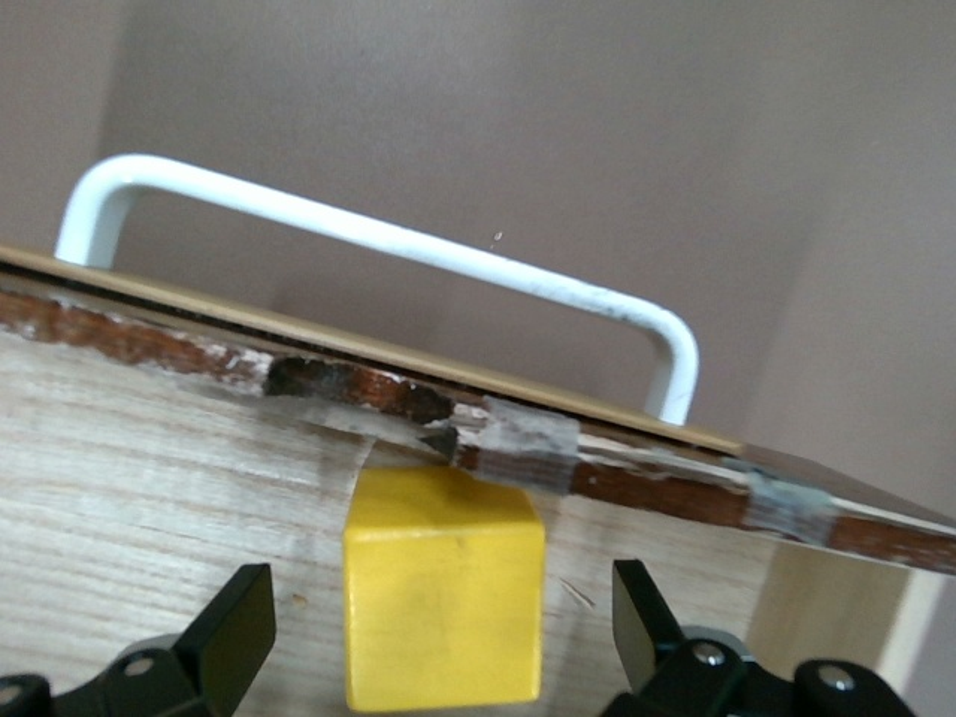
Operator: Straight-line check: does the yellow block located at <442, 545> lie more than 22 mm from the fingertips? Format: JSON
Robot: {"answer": true}
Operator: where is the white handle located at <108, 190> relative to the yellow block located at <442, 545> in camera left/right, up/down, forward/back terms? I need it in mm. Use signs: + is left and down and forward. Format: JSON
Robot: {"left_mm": 77, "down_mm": -79, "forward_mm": 7}
